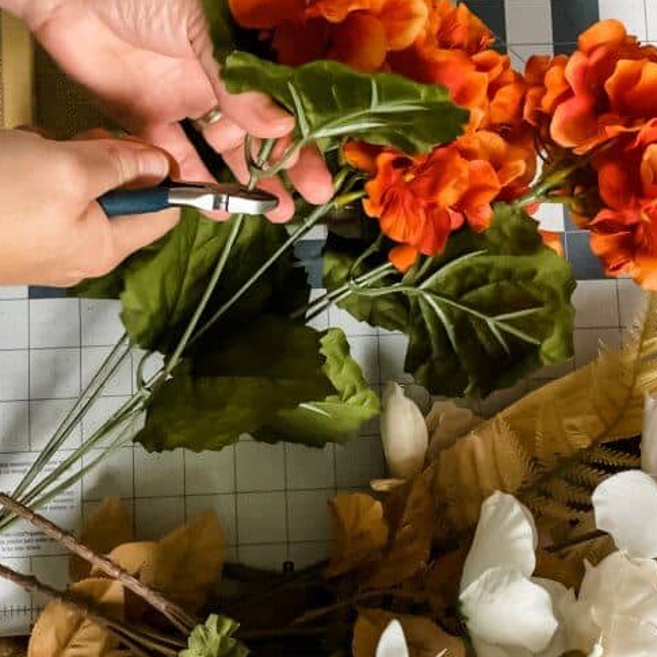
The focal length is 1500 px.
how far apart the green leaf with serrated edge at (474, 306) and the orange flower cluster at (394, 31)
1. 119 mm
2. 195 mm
2
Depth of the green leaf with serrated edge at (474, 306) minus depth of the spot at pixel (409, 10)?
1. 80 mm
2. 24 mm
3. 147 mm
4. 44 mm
3
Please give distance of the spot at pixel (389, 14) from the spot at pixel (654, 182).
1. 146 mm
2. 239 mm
1
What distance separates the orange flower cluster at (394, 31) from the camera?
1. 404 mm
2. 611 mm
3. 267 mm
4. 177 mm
2
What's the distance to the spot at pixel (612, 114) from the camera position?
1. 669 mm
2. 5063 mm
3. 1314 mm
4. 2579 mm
1
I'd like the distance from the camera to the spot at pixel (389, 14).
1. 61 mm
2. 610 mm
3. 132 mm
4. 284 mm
2
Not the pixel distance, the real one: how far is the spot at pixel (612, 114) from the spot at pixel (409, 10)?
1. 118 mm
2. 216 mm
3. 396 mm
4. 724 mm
1
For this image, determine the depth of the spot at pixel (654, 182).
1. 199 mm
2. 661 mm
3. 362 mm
2
